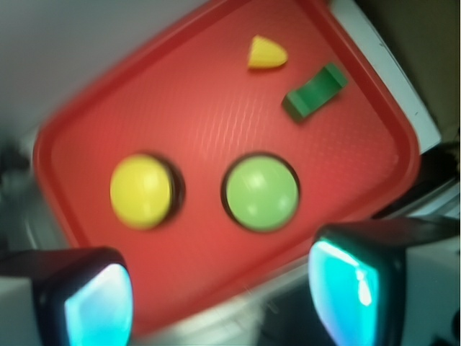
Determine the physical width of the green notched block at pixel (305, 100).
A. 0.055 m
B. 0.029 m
B. 0.029 m
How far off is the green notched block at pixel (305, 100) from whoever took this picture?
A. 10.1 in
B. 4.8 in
A. 10.1 in
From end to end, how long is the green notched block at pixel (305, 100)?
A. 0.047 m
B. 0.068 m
B. 0.068 m
